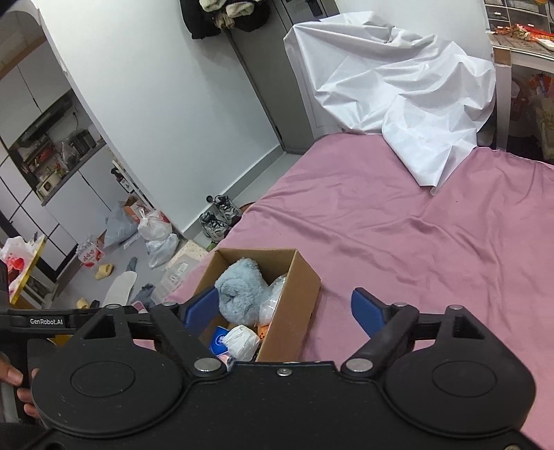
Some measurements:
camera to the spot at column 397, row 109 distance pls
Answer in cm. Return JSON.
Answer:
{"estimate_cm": 60.1}
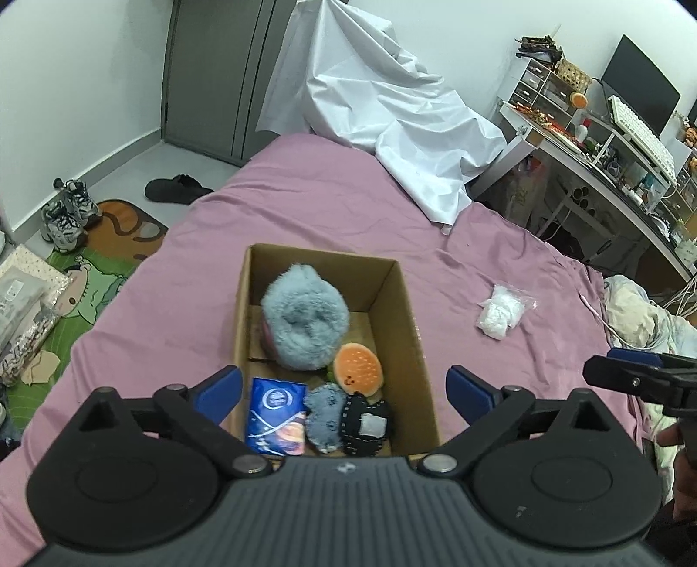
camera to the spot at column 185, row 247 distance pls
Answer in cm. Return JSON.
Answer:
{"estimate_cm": 39.5}
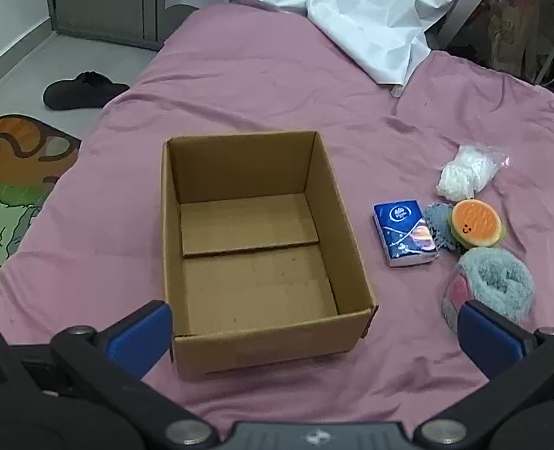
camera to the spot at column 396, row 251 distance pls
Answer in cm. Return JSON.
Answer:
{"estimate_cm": 44.7}
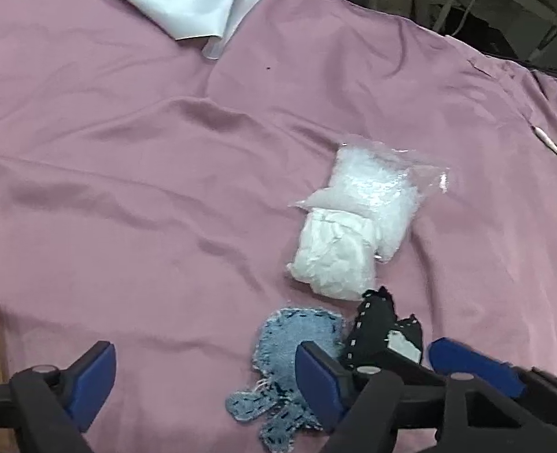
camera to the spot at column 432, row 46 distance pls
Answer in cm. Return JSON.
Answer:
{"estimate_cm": 46.9}
